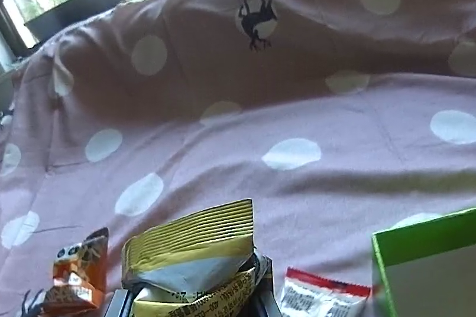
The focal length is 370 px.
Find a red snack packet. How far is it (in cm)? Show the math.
Location: (78, 271)
Endpoints: (52, 271), (105, 274)
Size in pixels = √((105 - 52)² + (274 - 271)²) = 53 px
Real size ≈ 5.2 cm
Depth = focal length × real size / size in pixels = 370 × 5.2 / 53 = 36.3 cm
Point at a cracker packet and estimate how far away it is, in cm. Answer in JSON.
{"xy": [194, 271], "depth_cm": 9.6}
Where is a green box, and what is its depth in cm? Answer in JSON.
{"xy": [460, 276], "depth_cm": 20.9}
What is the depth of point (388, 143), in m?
0.352
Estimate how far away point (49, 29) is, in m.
1.248
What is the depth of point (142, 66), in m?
0.591
